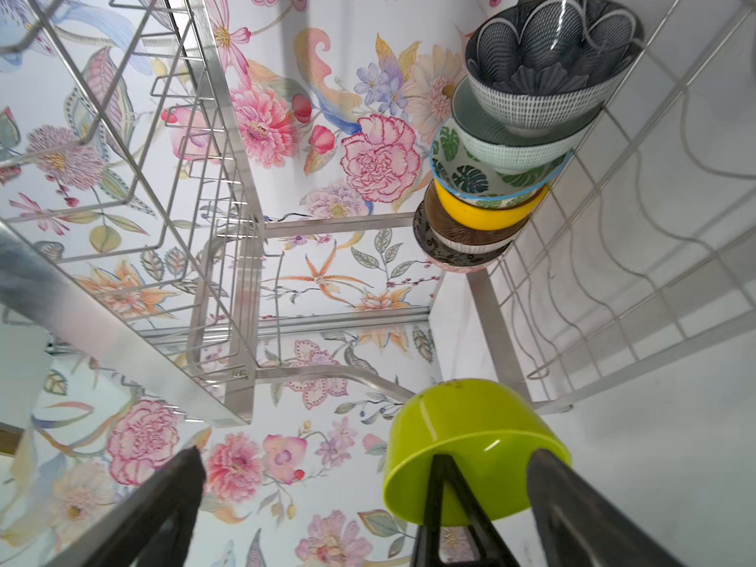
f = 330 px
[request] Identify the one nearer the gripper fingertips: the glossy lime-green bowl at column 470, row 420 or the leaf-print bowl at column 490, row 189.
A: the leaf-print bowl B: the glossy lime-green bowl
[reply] B
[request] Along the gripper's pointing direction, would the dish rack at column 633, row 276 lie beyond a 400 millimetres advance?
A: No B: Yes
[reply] A
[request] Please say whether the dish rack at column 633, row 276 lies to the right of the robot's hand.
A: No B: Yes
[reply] B
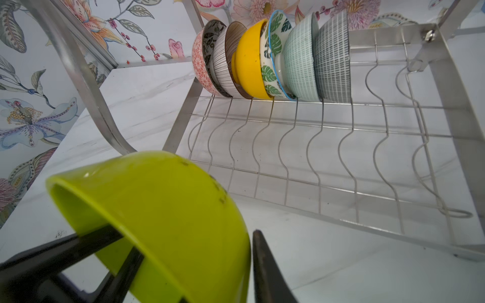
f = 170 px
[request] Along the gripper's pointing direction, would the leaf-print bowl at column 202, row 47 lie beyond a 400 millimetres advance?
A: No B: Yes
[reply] A
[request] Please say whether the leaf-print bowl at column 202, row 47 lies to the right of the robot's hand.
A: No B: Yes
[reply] A
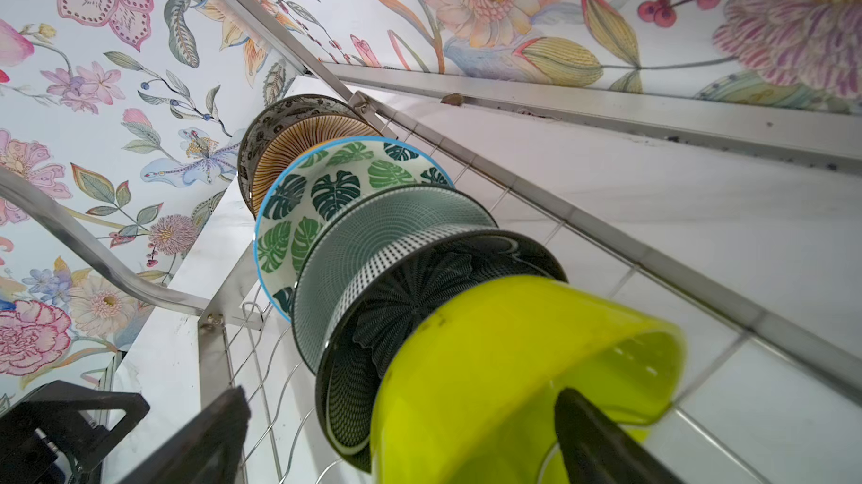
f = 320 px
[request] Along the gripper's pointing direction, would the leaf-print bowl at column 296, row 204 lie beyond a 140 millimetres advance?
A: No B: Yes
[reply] A
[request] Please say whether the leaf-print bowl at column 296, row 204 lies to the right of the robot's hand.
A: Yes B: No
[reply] B
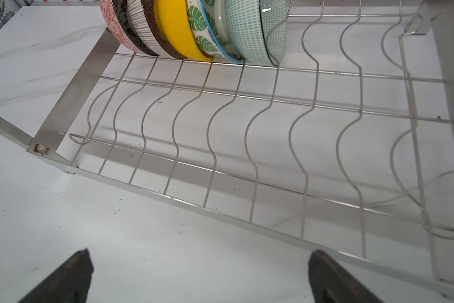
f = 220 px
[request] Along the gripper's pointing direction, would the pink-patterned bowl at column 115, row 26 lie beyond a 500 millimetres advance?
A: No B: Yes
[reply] A
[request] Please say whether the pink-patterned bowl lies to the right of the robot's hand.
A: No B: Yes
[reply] A
